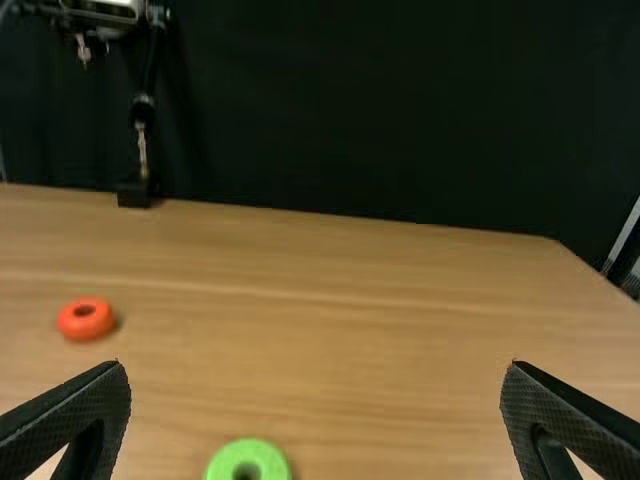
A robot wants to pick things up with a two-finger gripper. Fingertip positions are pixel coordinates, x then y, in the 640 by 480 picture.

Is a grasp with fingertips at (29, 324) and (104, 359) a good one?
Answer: No

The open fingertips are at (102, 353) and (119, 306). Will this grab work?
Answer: No

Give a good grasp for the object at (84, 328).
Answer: [[46, 335], [126, 316]]

